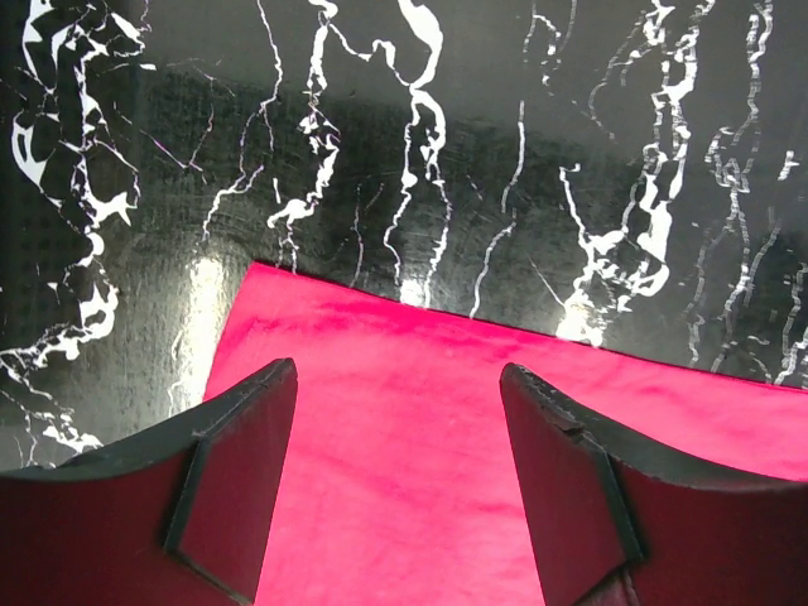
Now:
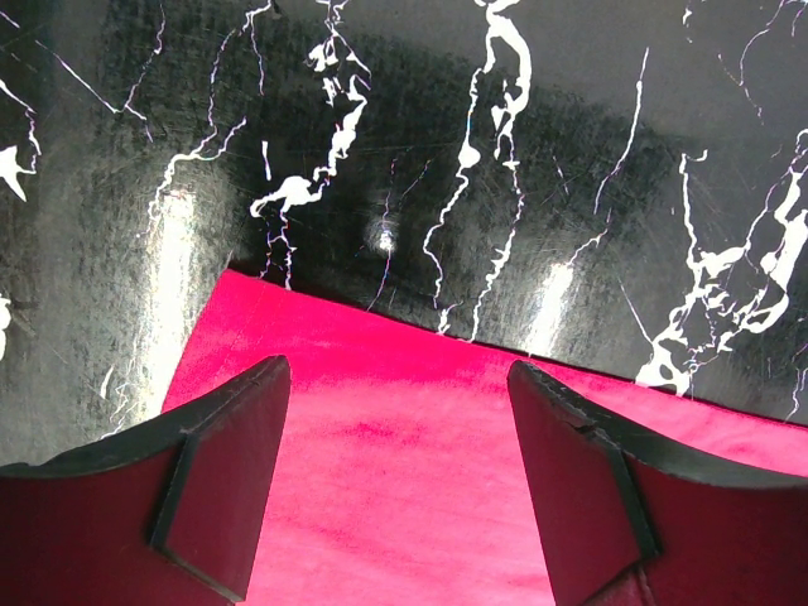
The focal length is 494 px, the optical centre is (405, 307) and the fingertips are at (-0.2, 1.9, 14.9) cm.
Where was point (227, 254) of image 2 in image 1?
[254, 253]
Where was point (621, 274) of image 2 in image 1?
[531, 255]
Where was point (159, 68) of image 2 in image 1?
[210, 139]
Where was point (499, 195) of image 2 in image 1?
[433, 203]
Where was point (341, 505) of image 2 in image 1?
[341, 438]
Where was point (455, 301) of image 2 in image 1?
[410, 279]
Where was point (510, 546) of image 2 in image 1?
[476, 475]
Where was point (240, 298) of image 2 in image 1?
[263, 282]
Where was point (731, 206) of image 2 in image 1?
[605, 201]
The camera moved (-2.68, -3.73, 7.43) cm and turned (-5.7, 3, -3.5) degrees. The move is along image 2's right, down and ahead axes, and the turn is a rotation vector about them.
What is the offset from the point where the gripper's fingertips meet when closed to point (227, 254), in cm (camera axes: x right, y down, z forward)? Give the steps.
In image 1: (254, 253)
Lens distortion: small
With the camera's turn undone = (254, 253) rotated by (5.7, -3, 3.5) degrees = (228, 191)
Disparity in y = 191 − 254 = -63 px
Pixels from centre = 191 − 307 = -116 px
Depth = (focal length × move down − pixels from centre × move ahead) ÷ disparity = (494 × (-3.73) − (-116) × 7.43) ÷ (-63) = (-1842.62 − (-861.88)) ÷ (-63) = -980.74 ÷ (-63) = 15.6 cm
Right of the camera = (x − centre x) × depth ÷ focal length = (227 − 405) × 15.6 ÷ 494 = -5.6 cm
Down from the camera = (y − centre y) × depth ÷ focal length = (254 − 307) × 15.6 ÷ 494 = -1.7 cm
From the fingertips = (right, down, depth) − fingertips = (-5.6, -1.7, 15.6) − (-0.2, 1.9, 14.9) = (-5.4, -3.6, 0.7) cm
If I closed now, would that point be between the fingertips? no
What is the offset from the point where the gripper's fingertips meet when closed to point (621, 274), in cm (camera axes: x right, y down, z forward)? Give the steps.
In image 1: (531, 255)
Lens distortion: small
With the camera's turn undone = (531, 255) rotated by (5.7, -3, 3.5) degrees = (510, 213)
Disparity in x = 510 − 621 = -111 px
Pixels from centre = 510 − 405 = 105 px
Depth = (focal length × move right − pixels from centre × move ahead) ÷ disparity = (494 × (-2.68) − 105 × 7.43) ÷ (-111) = (-1323.92 − 780.15) ÷ (-111) = -2104.07 ÷ (-111) = 19.0 cm
Right of the camera = (x − centre x) × depth ÷ focal length = (621 − 405) × 19.0 ÷ 494 = 8.3 cm
Down from the camera = (y − centre y) × depth ÷ focal length = (274 − 307) × 19.0 ÷ 494 = -1.3 cm
From the fingertips = (right, down, depth) − fingertips = (8.3, -1.3, 19.0) − (-0.2, 1.9, 14.9) = (8.5, -3.2, 4.1) cm
If I closed now, would that point be between the fingertips? no
